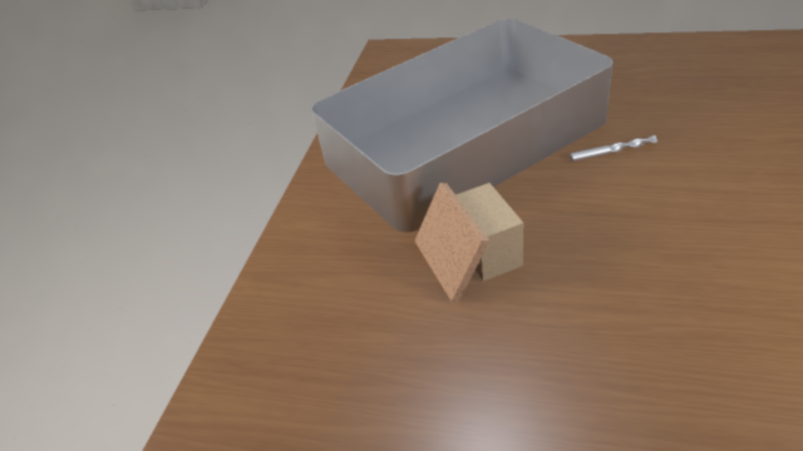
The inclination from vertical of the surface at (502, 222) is 89°.
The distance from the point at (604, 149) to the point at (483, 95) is 8.2in.
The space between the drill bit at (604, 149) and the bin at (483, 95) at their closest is 0.8in.
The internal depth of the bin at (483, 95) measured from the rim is 3.2in.
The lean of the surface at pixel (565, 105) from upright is 0°.
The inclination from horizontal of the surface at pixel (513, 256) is 90°.
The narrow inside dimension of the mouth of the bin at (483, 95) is 7.7in.
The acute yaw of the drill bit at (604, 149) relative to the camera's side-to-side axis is 11°.
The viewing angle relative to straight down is 48°.
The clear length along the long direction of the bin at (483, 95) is 12.8in.
